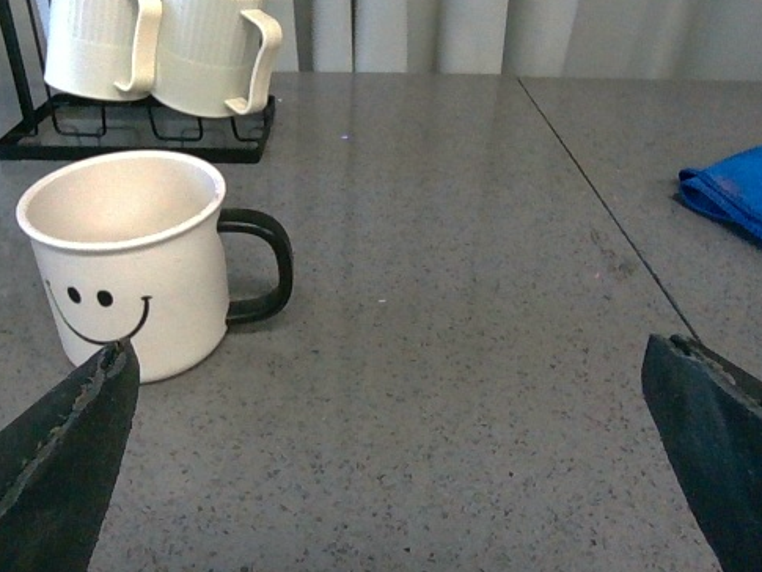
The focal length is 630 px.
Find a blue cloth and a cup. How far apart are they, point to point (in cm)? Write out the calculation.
Blue cloth: pixel (761, 197), depth ≈ 42.2 cm
Cup: pixel (134, 260), depth ≈ 26.5 cm
Gap in the image plane ≈ 38.0 cm
Depth gap = 42.2 - 26.5 = 15.7 cm
Total distance = sqrt(gap in the image plane^2 + depth gap^2) = sqrt(38.0^2 + 15.7^2) = 41.1 cm
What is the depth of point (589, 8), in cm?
70.8
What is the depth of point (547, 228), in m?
0.43
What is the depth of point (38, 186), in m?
0.31
